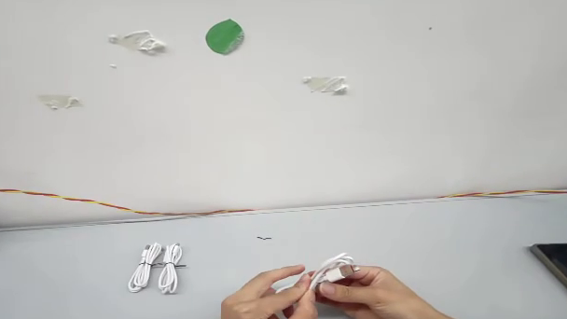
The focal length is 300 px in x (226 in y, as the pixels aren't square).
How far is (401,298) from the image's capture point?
282mm

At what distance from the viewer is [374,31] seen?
0.69 m

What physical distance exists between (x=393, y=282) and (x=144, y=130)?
526mm

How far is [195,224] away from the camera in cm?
48.0

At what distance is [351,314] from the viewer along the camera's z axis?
1.025 feet

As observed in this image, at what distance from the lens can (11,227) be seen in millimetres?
470

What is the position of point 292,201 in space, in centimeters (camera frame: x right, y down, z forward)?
(1.5, 10.9, 56.8)

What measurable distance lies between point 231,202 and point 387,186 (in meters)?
0.30

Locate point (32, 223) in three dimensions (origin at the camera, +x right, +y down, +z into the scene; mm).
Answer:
(-459, 153, 467)

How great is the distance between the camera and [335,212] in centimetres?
50.3

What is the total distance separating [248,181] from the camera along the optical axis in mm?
572

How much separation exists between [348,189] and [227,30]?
0.41 metres

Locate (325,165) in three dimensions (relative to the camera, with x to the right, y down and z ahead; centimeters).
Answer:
(7.9, 2.1, 60.8)

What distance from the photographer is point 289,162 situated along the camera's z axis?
0.60 metres

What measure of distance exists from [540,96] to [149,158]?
29.33 inches

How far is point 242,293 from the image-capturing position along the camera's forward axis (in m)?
0.26
